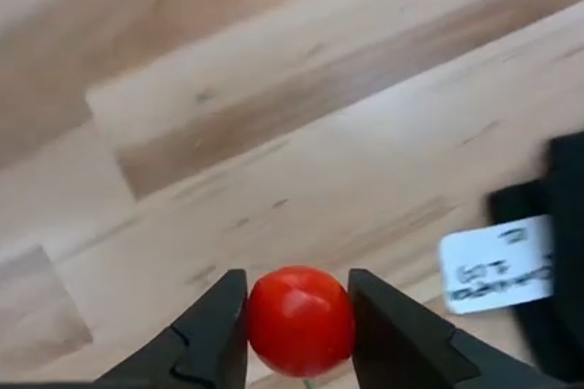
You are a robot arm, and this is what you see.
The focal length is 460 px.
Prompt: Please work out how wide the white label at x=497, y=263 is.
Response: 4.5 cm

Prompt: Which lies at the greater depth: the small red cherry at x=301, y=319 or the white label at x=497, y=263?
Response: The white label

